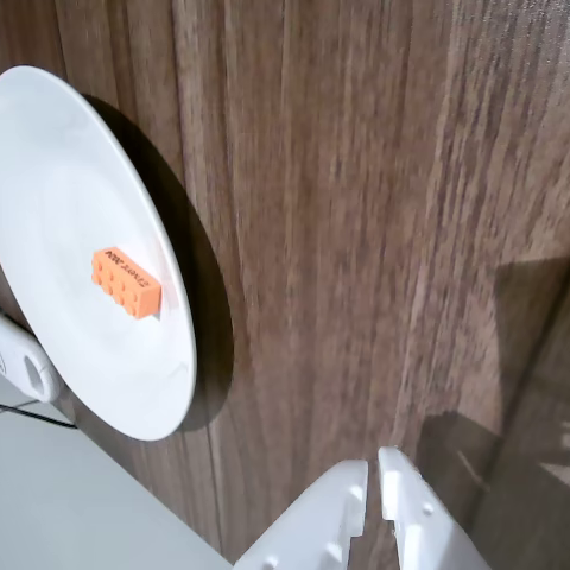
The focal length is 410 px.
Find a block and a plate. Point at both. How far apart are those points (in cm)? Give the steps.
Block: pixel (127, 283), depth ≈ 19.3 cm
Plate: pixel (49, 154), depth ≈ 21.3 cm
Gap across the image ≈ 8.4 cm
Depth gap = 21.3 - 19.3 = 2.0 cm
Total distance = √(gap across the image² + depth gap²) = √(8.4² + 2.0²) = 8.6 cm
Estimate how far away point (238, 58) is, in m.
0.14
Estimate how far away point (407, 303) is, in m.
0.12
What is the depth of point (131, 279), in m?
0.19
